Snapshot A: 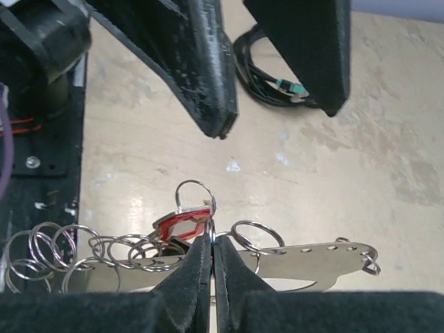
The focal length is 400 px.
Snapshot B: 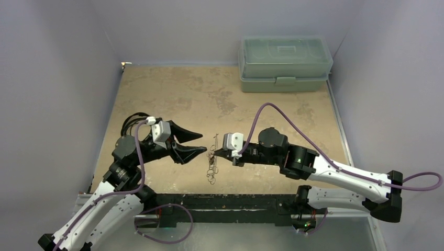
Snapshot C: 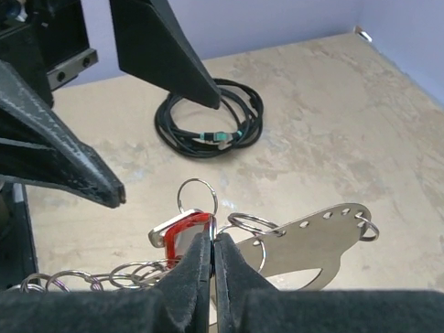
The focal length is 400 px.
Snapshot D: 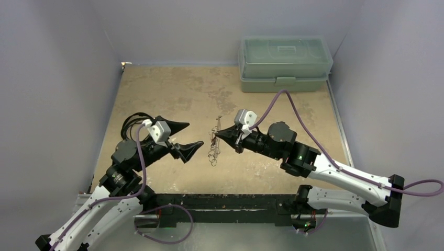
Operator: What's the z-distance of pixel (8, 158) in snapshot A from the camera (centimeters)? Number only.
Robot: 35.0
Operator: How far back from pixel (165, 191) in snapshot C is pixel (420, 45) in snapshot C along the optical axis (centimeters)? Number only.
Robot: 21.8
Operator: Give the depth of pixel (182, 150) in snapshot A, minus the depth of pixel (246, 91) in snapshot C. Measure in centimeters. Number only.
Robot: -19.6
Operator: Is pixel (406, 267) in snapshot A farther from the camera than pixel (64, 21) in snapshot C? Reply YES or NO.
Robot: YES.
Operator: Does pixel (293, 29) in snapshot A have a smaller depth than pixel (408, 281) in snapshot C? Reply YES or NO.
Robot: YES.
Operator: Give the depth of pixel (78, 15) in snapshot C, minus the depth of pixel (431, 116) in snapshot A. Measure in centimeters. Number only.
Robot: -41.7
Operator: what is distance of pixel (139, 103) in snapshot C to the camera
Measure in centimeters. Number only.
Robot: 66.6
